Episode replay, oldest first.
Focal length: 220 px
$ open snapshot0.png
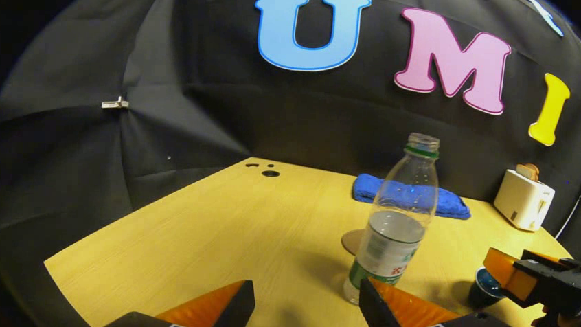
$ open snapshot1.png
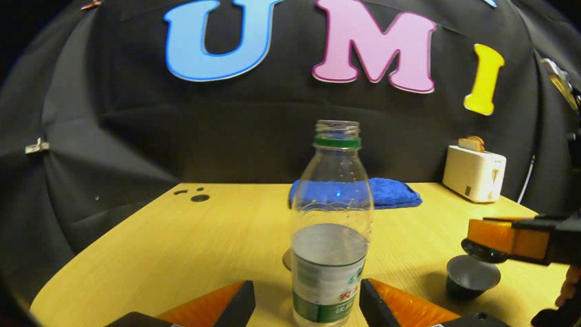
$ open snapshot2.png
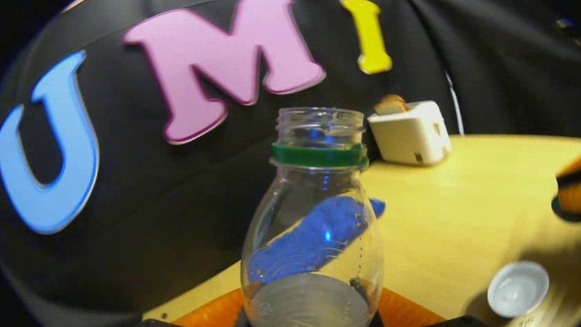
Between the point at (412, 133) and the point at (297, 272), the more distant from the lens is the point at (412, 133).
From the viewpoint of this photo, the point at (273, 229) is 0.076 m away.
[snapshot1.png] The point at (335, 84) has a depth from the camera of 0.521 m.
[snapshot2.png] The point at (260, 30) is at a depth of 0.374 m.
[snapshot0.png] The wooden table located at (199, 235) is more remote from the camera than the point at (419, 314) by 0.258 m.
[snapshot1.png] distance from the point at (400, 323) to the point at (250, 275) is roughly 0.238 m
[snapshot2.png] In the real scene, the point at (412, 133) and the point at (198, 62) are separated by 0.507 m, point to point.
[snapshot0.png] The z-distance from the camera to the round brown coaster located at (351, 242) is 0.340 m.
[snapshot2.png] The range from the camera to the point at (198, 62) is 0.334 m.
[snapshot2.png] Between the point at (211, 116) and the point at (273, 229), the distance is 0.342 m.
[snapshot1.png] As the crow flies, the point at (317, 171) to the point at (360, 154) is 0.501 m.
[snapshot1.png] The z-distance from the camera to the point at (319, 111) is 0.553 m.
